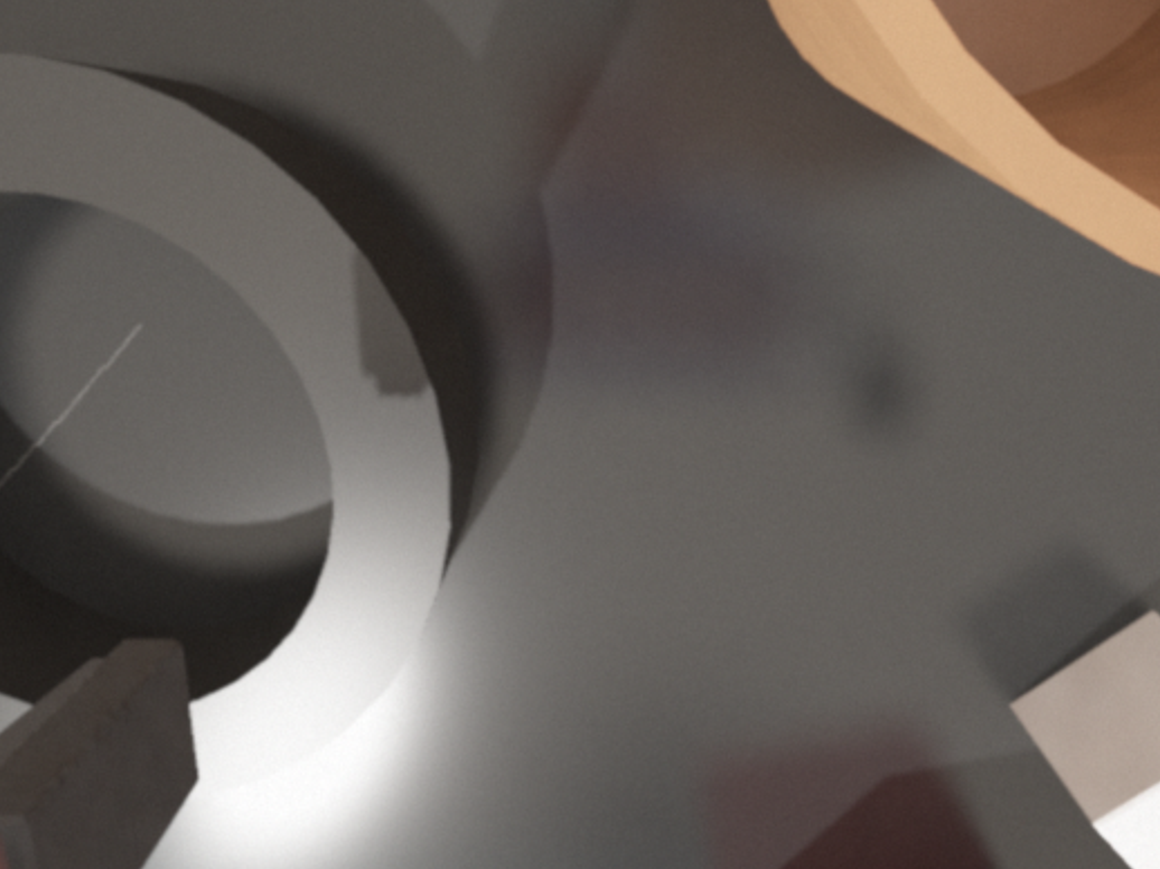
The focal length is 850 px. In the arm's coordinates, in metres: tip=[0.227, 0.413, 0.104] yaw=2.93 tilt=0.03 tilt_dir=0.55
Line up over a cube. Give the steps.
Cube: pixel (1143, 767)
Spot straight below the gripper: (662, 496)
Gap right in the picture ~ 0.069 m
Gap up in the picture ~ -0.030 m
Picture right, in the arm's axes = (cos(yaw), sin(yaw)) = (cos(2.93), sin(2.93)) = (-0.978, 0.210)
Picture up, in the arm's axes = (-sin(yaw), cos(yaw)) = (-0.210, -0.978)
Move = gap right * picture right + gap up * picture up = 0.069 * (-0.978, 0.210) + (-0.030) * (-0.210, -0.978) = (-0.061, 0.044) m
New position = tip + move = (0.227, 0.413) + (-0.061, 0.044) = (0.166, 0.457) m
Length of the move = sqrt((-0.061)**2 + 0.044**2) = 0.075 m
Lined up already (within 0.02 m)? 0.075 >= 0.02, so no
